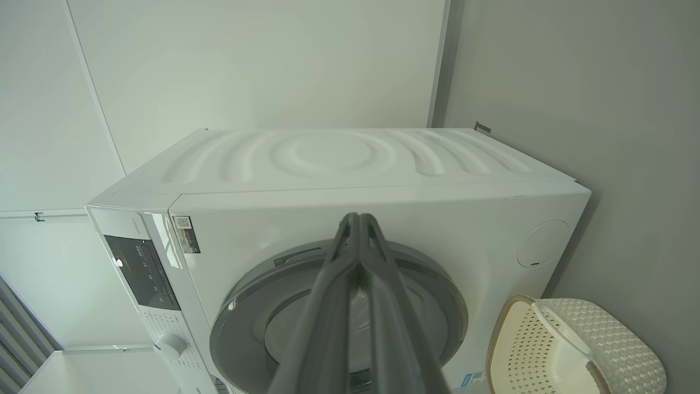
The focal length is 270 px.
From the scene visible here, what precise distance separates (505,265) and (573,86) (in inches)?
13.77

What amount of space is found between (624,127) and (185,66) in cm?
104.5

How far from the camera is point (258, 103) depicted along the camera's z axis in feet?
2.873

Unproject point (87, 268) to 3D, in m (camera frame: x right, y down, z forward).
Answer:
(-1.064, 0.311, 1.074)

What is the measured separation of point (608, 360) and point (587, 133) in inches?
14.17

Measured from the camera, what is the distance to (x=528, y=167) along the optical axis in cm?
53.3

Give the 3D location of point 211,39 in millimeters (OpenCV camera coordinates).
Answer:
(-397, -456, 789)

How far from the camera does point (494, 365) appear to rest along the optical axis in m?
0.534

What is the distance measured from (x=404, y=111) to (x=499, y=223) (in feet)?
2.010

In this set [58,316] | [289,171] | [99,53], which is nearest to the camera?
[289,171]

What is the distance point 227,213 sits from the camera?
1.175 ft

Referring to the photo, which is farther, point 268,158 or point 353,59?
point 353,59

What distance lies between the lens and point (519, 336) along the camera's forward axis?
0.511 meters

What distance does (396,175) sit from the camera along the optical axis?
18.79 inches

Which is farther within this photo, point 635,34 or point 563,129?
point 563,129

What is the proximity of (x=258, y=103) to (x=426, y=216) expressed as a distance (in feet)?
2.303

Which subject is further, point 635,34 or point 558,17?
point 558,17

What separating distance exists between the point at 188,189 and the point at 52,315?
145.4 centimetres

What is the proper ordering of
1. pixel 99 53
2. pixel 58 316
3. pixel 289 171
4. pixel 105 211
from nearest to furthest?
pixel 105 211 < pixel 289 171 < pixel 99 53 < pixel 58 316

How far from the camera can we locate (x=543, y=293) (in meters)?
0.551

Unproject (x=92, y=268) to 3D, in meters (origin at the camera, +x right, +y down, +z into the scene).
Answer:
(-1.044, 0.308, 1.074)

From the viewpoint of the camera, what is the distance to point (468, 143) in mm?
673

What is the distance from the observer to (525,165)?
53.8 cm
